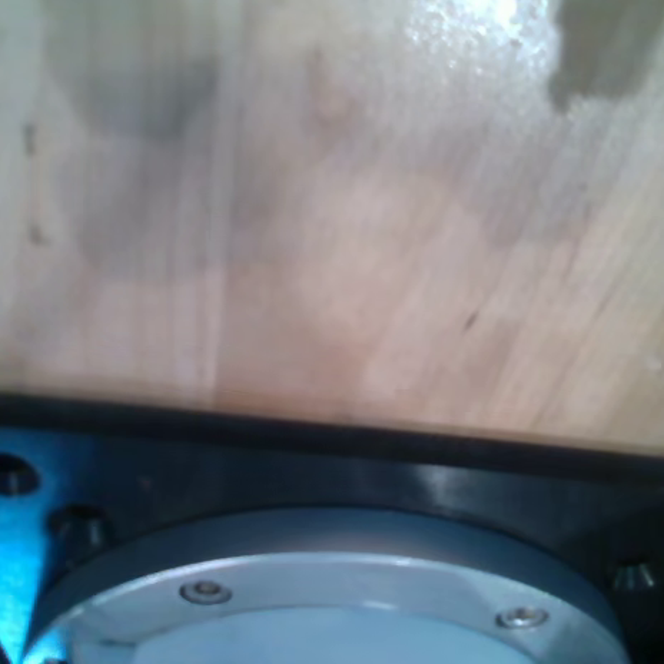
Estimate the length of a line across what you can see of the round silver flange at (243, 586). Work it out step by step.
Physical size ≈ 9.2 cm
Edge pixels: (55, 586), (591, 586)
Size in pixels = 591 − 55 = 536 px
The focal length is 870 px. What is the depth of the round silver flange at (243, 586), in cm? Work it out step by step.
Depth = focal length × physical size ÷ size in pixels = 870 × 9.2 ÷ 536 = 14.9 cm
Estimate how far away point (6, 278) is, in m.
0.118
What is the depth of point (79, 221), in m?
0.111
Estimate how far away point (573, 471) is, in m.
0.140
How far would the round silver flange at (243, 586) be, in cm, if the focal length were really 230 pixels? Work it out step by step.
Depth = focal length × physical size ÷ size in pixels = 230 × 9.2 ÷ 536 = 3.9 cm
